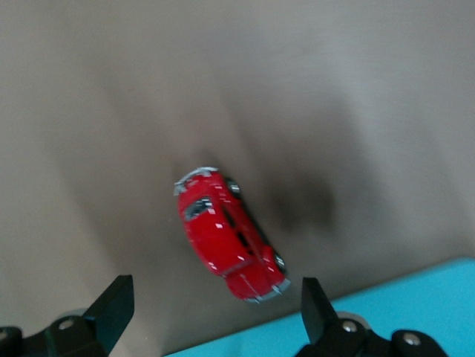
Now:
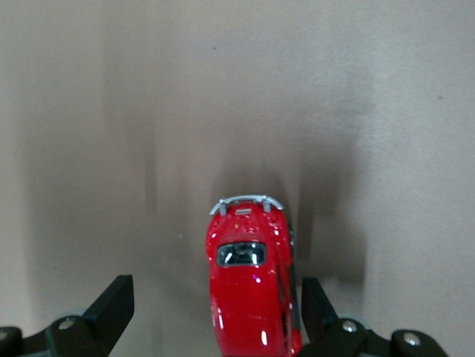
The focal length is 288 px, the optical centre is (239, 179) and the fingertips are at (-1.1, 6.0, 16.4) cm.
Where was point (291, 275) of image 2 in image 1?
[242, 210]
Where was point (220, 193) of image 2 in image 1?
[176, 179]
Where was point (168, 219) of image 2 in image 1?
[155, 212]
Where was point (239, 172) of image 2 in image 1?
[182, 161]
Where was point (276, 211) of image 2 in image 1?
[214, 173]
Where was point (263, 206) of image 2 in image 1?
[203, 174]
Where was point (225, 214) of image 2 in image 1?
[184, 190]
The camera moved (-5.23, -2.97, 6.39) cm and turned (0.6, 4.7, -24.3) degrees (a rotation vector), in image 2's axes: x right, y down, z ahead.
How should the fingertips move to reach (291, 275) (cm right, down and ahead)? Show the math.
In image 1: (242, 210)
Lens distortion: small
With the camera's turn undone = (242, 210) rotated by (-0.6, -4.7, 24.3) degrees = (205, 207)
Disparity in x = 205 - 291 = -86 px
Pixels from centre = 205 - 239 = -34 px
Depth = (focal length * move right - pixels from centre * move ahead) / disparity = (288 * (-5.23) - (-34) * 6.39) / (-86) = (-1506.24 - (-217.26)) / (-86) = -1288.98 / (-86) = 15.0 cm
Right of the camera = (x - centre x) * depth / focal length = (291 - 239) * 15.0 / 288 = 2.7 cm
Down from the camera = (y - centre y) * depth / focal length = (275 - 179) * 15.0 / 288 = 5.0 cm
Offset = (right, down, depth) - fingertips = (2.7, 5.0, 15.0) - (-1.1, 6.0, 16.4) = (3.8, -1.0, -1.4) cm
Between the fingers? maybe
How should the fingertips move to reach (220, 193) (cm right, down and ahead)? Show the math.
In image 1: (176, 179)
Lens distortion: small
With the camera's turn undone = (176, 179) rotated by (-0.6, -4.7, 24.3) degrees = (157, 150)
Disparity in x = 157 - 220 = -63 px
Pixels from centre = 157 - 239 = -82 px
Depth = (focal length * move right - pixels from centre * move ahead) / disparity = (288 * (-5.23) - (-82) * 6.39) / (-63) = (-1506.24 - (-523.98)) / (-63) = -982.26 / (-63) = 15.6 cm
Right of the camera = (x - centre x) * depth / focal length = (220 - 239) * 15.6 / 288 = -1.0 cm
Down from the camera = (y - centre y) * depth / focal length = (193 - 179) * 15.6 / 288 = 0.8 cm
Offset = (right, down, depth) - fingertips = (-1.0, 0.8, 15.6) - (-1.1, 6.0, 16.4) = (0.1, -5.2, -0.8) cm
Between the fingers? no
